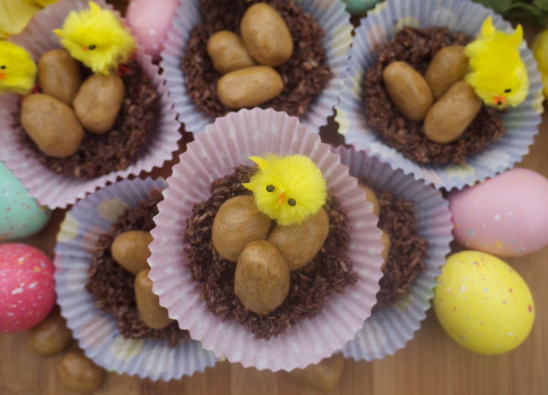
distance camera the pastel speckled egg @ 483,303
(in inches) No need to be exact.

7in

How much distance lies between the white paper cupcake case @ 195,187 and the pastel speckled egg @ 483,303, point to point? (in inches) No need to be exact.

4in

What depth does the camera see the white paper cupcake case @ 195,187 at? (in inches) No need to be exact.

7in

What's the distance to the spot at 124,125 from the camera position? (in inches) No need to be exact.

8in

What distance is the spot at 159,87 from the camera at? (in inches) No need to be exact.

8in

